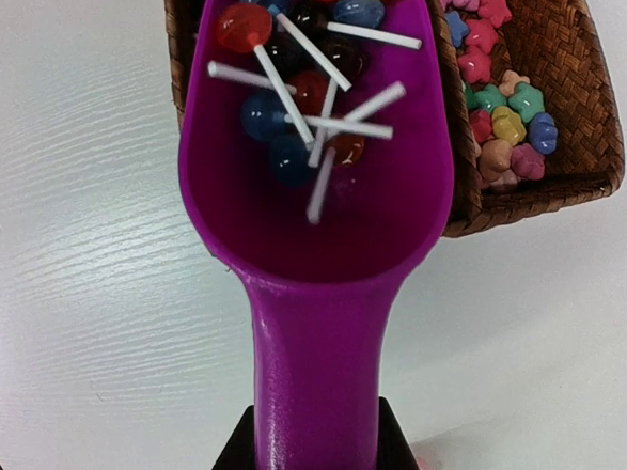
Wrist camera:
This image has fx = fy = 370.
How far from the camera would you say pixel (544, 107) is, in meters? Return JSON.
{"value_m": 0.179}
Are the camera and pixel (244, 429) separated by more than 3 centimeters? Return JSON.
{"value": true}
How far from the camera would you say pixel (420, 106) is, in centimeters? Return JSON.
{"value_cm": 8.7}
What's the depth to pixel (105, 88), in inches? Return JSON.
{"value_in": 6.9}
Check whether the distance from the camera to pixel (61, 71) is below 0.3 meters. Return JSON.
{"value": true}
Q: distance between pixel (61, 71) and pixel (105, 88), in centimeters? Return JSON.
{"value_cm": 3.6}
